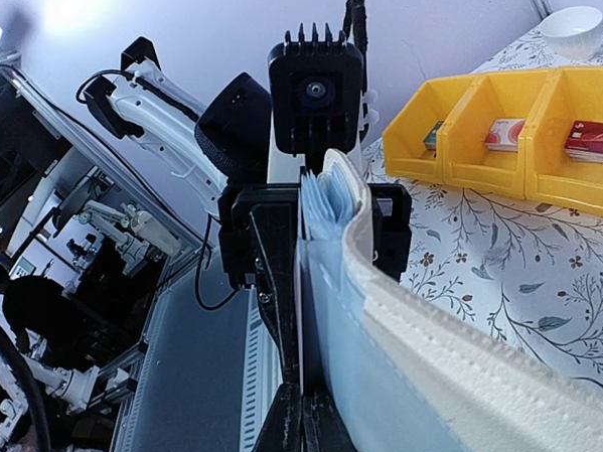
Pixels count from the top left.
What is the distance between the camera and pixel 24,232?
About 349.4 cm

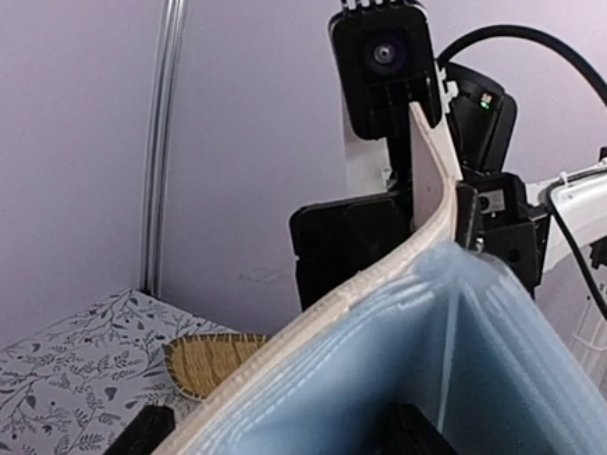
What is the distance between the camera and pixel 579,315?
About 68.6 cm

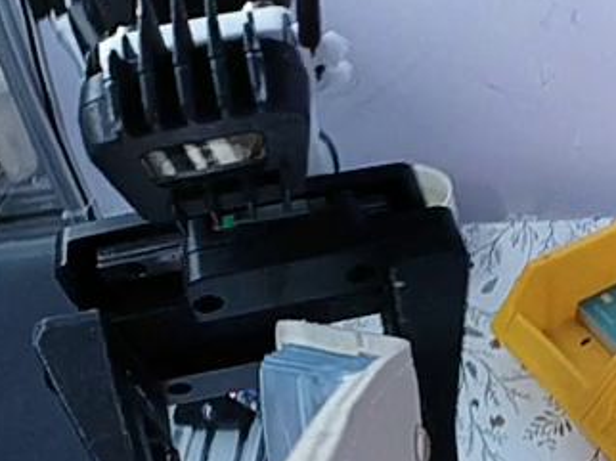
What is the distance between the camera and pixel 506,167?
About 69.4 cm

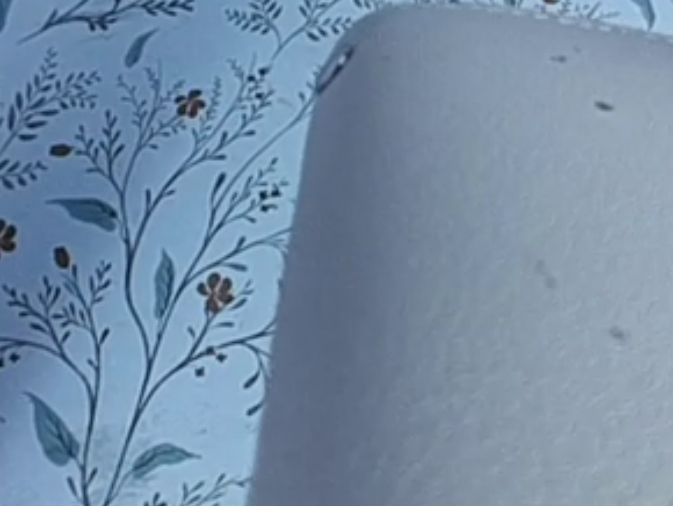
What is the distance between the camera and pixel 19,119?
About 33.5 cm

